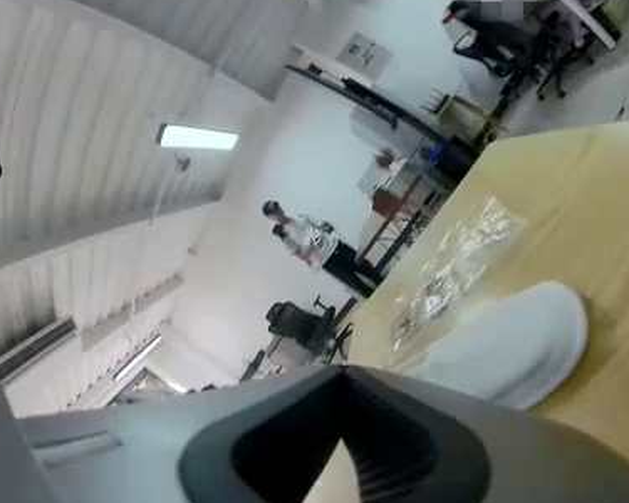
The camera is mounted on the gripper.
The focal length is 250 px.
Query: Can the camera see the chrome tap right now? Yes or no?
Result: No.
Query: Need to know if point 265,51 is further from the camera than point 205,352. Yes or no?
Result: No.
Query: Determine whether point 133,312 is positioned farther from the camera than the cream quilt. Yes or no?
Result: Can't see any cream quilt.
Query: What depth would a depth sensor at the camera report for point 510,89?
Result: Approximately 7.4 ft.
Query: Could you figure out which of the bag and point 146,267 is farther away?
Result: Point 146,267.
